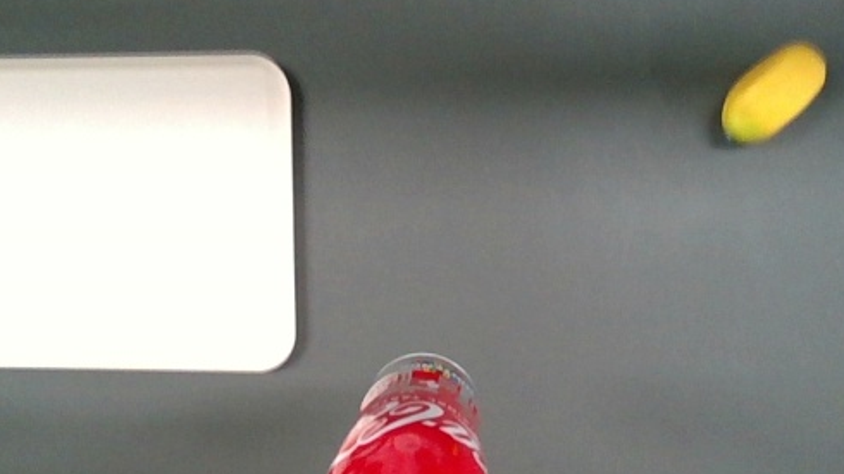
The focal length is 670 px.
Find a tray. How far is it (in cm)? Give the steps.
Pixel: (86, 214)
Edges: (76, 57), (82, 369)
Apparent span = √((82 − 76)² + (369 − 57)²) = 312 px
Actual span ≈ 26.9 cm
Distance = focal length × actual span / apparent span = 670 × 26.9 / 312 = 57.8 cm
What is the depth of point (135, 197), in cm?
56.8
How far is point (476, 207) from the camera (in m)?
0.56
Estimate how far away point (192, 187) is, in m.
0.56
